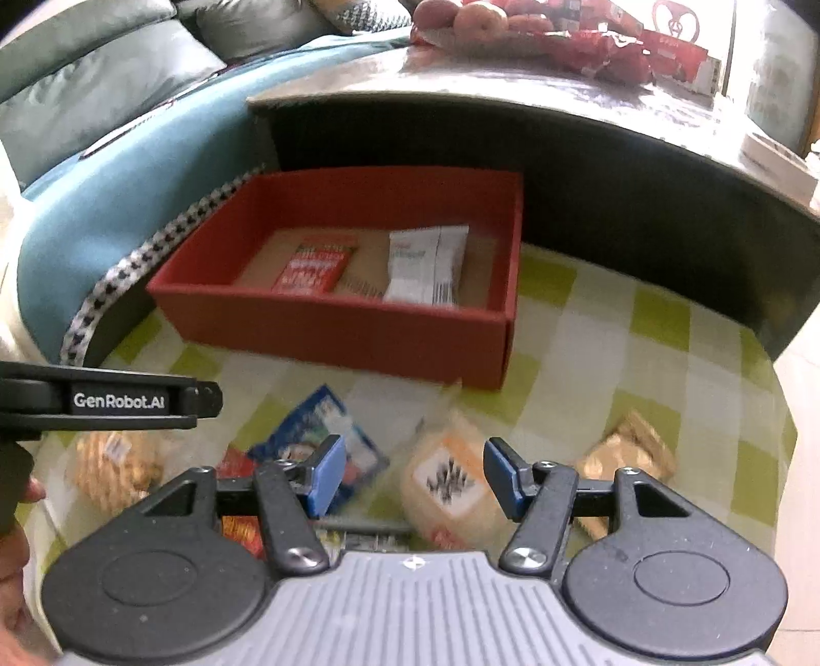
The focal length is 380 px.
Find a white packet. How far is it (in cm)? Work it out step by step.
Position in the image: (428, 264)
Opposite edges: (388, 259), (461, 267)
Apparent size = sqrt((461 - 388)**2 + (267 - 259)**2) = 73 px
Physical size ~ 6.0 cm
Distance from the camera = focal length * physical size / apparent size = 380 * 6.0 / 73 = 31.2 cm
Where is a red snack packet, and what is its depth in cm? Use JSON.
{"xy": [315, 267], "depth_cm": 32.4}
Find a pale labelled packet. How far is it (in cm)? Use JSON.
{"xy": [451, 482], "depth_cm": 17.3}
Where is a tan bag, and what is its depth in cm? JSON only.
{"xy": [116, 469], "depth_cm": 20.2}
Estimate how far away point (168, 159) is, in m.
0.286
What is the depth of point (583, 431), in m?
0.219
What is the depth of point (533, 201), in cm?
30.2
